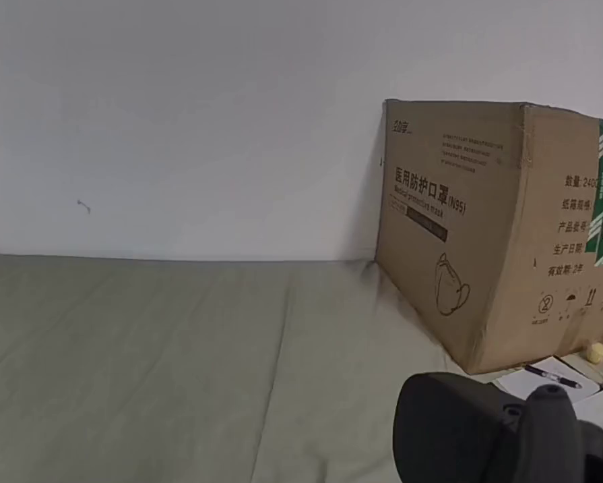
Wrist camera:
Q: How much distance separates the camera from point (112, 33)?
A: approximately 87.8 centimetres
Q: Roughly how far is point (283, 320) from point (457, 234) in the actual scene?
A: approximately 41.7 centimetres
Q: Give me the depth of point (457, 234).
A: approximately 79.4 centimetres
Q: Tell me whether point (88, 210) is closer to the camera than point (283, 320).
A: no
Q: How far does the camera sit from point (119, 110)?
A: approximately 95.6 centimetres
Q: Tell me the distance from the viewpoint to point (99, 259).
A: approximately 104.6 centimetres
